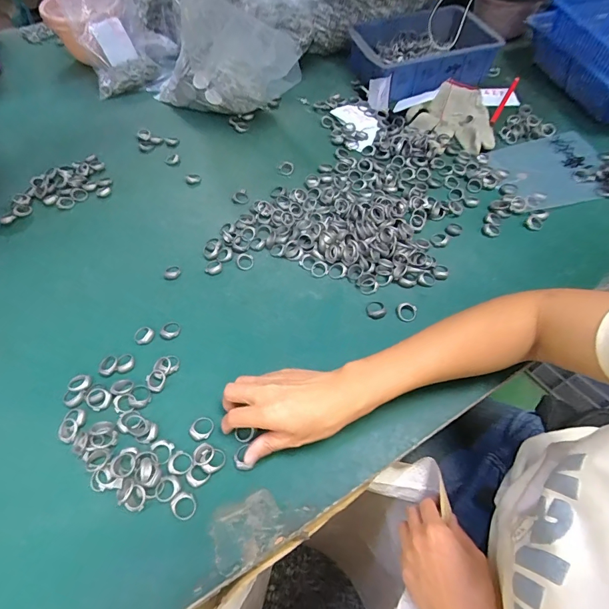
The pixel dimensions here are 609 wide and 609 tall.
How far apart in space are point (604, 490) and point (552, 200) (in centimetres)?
44.5

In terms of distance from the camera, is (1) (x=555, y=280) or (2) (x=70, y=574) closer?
(2) (x=70, y=574)

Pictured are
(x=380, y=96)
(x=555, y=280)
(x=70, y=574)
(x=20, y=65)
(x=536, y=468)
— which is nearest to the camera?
(x=70, y=574)

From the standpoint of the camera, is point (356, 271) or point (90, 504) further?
point (356, 271)

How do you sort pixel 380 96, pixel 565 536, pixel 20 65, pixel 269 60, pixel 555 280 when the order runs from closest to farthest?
1. pixel 565 536
2. pixel 555 280
3. pixel 269 60
4. pixel 380 96
5. pixel 20 65

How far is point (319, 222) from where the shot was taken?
532mm

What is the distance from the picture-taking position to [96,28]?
29.53 inches

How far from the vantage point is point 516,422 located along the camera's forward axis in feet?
1.745

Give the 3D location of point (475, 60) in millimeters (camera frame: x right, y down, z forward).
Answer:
(315, -450, 708)

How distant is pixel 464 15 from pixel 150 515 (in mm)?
1028

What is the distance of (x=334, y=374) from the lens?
366 millimetres

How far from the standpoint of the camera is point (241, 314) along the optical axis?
468 millimetres

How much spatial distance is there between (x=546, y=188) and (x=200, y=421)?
58.0 centimetres

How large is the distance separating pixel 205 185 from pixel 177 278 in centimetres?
18.7

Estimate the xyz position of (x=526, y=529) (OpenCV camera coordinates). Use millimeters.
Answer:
(177, 179, 305)

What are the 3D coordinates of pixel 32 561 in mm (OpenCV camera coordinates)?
(-246, 232, 347)

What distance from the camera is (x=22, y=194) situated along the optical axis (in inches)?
23.68

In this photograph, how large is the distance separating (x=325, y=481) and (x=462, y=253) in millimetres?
338

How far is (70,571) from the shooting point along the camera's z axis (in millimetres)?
344

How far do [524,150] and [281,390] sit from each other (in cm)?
58.2

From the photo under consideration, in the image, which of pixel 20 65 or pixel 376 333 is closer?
pixel 376 333

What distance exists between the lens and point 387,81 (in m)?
0.687

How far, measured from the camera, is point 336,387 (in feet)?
1.166
